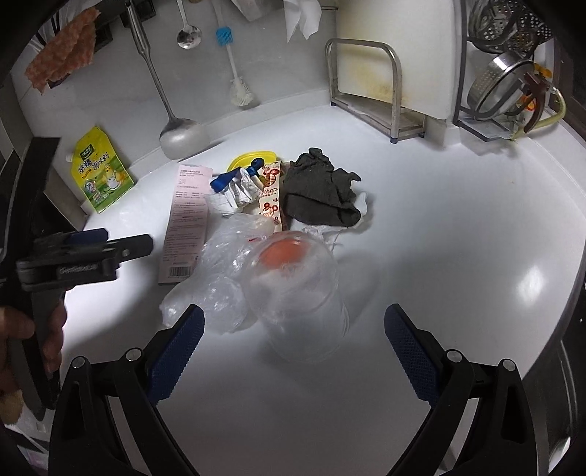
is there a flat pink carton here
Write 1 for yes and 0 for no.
1
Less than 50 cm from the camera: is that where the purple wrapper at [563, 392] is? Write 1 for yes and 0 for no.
No purple wrapper visible.
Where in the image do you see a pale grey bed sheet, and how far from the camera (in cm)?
Pale grey bed sheet not visible.
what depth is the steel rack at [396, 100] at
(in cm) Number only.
25.3
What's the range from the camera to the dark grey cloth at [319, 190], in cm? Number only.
20.7
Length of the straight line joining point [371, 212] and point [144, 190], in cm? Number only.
41.7
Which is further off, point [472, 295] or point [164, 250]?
point [164, 250]
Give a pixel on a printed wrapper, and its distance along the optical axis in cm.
[271, 194], 22.6 cm
